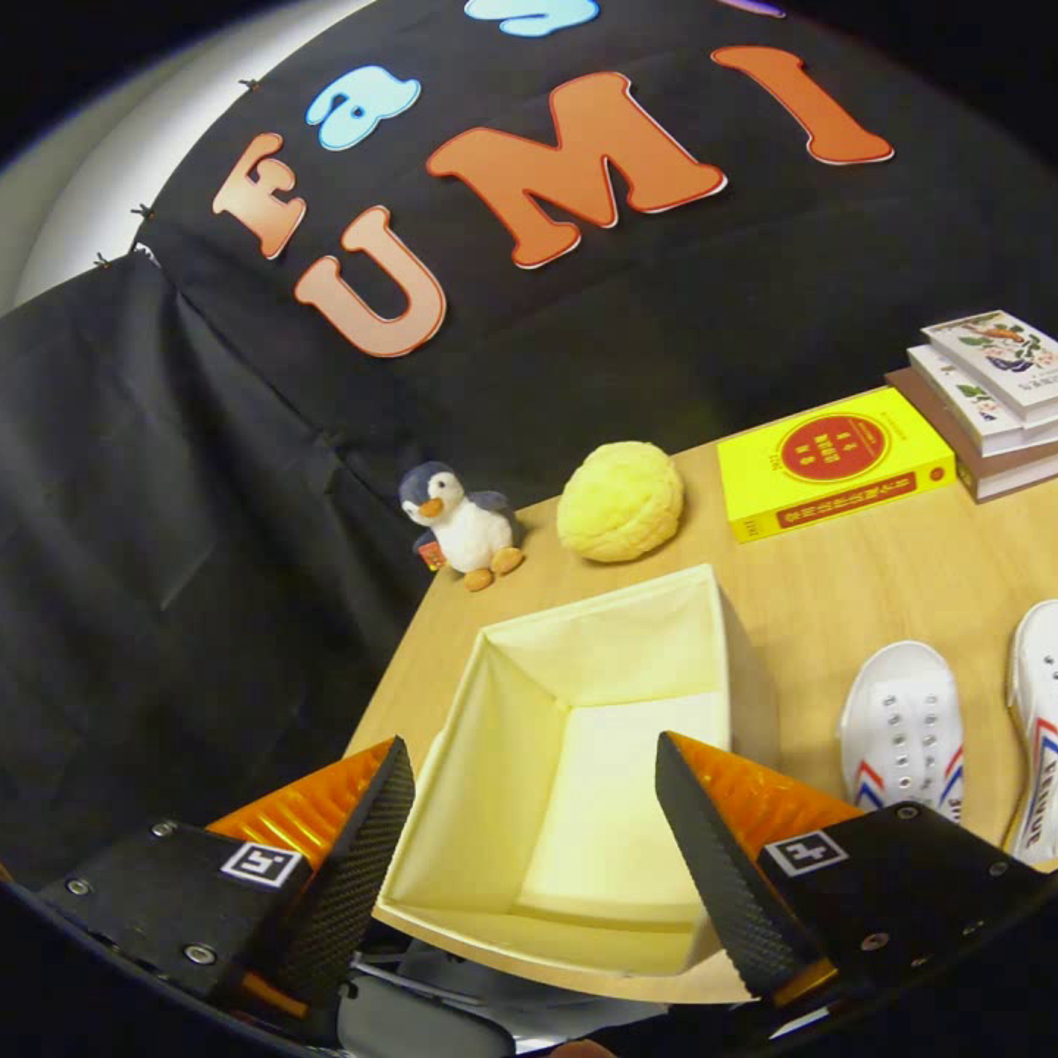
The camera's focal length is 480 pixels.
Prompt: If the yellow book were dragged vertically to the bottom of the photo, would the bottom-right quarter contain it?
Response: Yes.

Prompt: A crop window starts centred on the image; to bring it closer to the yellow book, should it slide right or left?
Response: Right.

